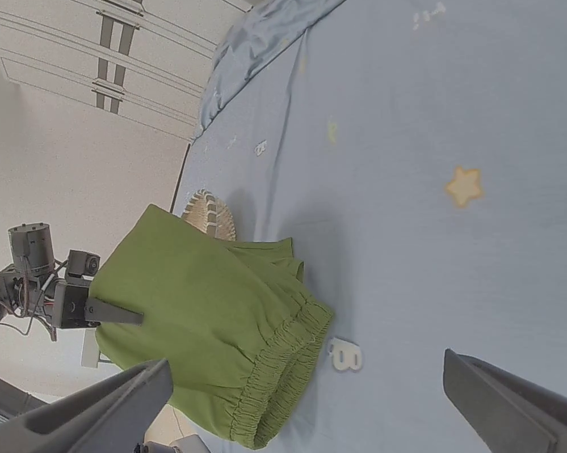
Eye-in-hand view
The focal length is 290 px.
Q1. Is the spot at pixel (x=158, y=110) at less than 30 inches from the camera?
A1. no

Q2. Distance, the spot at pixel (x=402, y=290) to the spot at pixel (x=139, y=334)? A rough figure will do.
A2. 11 inches

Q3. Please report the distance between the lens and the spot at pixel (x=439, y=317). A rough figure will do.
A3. 8 inches

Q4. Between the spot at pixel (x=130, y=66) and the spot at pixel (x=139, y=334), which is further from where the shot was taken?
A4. the spot at pixel (x=130, y=66)

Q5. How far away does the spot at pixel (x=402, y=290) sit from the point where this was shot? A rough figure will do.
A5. 10 inches

